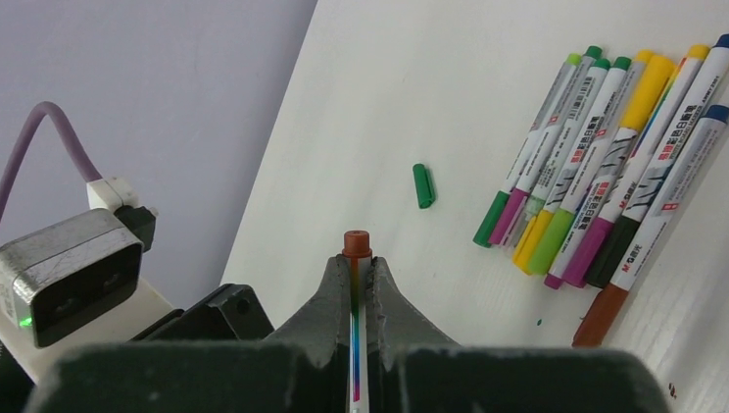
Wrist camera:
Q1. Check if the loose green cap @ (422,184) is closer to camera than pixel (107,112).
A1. yes

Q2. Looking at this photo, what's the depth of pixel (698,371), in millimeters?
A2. 190mm

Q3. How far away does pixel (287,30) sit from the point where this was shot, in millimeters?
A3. 733mm

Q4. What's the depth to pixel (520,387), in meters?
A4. 0.032m

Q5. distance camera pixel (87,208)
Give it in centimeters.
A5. 65.4cm

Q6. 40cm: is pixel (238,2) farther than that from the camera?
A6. yes

